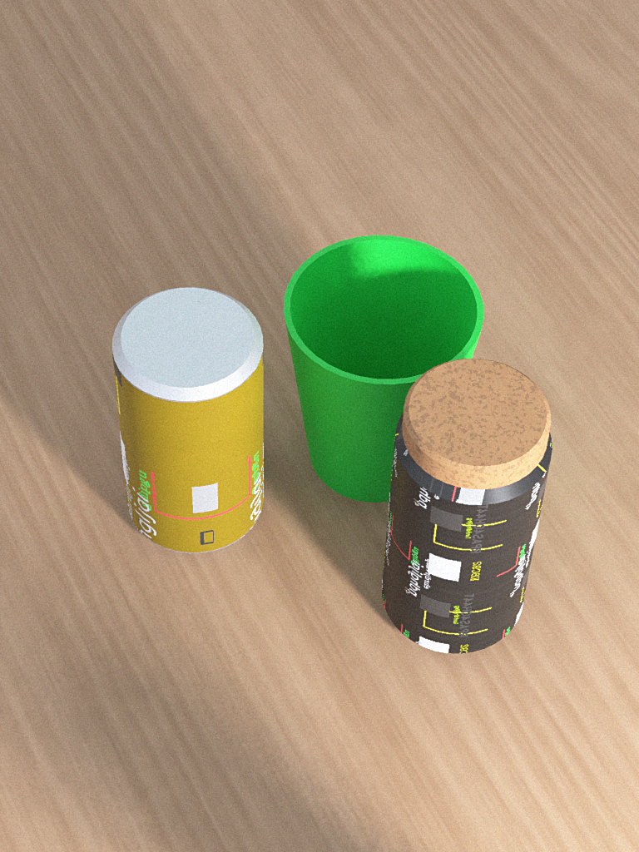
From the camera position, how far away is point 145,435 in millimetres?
841

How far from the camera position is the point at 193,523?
883 mm

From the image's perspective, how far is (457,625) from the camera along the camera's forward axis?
0.850 meters

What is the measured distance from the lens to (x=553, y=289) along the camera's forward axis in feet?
3.343

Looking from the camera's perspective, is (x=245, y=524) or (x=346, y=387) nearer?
(x=346, y=387)

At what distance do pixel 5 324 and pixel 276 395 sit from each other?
5.88 inches

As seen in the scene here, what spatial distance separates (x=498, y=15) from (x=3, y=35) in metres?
0.299

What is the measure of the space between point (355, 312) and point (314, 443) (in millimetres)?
67

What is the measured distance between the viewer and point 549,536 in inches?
36.14

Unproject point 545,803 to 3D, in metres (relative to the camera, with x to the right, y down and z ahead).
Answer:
(0.098, 0.164, 0.829)

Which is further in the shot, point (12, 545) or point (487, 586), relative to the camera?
point (12, 545)

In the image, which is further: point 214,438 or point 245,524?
point 245,524

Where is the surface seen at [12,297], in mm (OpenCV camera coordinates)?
(-162, -68, 1006)

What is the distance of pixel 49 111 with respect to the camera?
3.599ft

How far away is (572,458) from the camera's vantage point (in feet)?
3.110

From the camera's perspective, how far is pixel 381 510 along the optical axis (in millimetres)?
925

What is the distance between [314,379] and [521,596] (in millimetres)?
136
